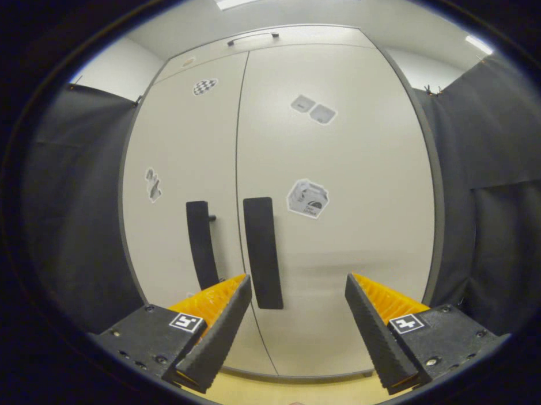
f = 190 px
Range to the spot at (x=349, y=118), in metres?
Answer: 0.204
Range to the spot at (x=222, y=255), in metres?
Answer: 0.240
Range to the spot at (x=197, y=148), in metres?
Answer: 0.253
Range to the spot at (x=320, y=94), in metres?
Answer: 0.214
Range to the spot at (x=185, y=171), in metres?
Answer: 0.256
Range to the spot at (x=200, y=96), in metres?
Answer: 0.261
